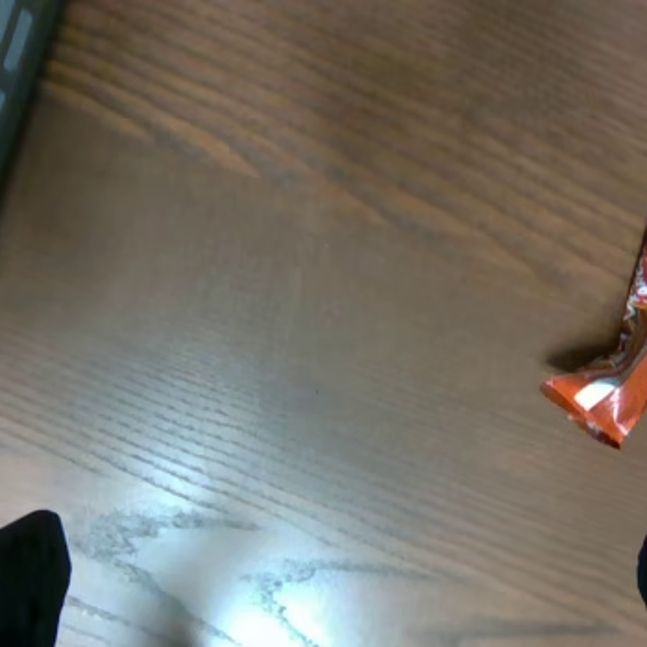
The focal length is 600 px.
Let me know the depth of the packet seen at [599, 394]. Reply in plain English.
Looking through the camera, the packet seen at [599, 394] is about 12.3 inches away.

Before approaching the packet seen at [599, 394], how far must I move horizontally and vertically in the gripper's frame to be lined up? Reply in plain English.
In gripper coordinates, pointing the fingers straight at the packet seen at [599, 394] calls for a shift of 5.1 inches right and 3.7 inches down.

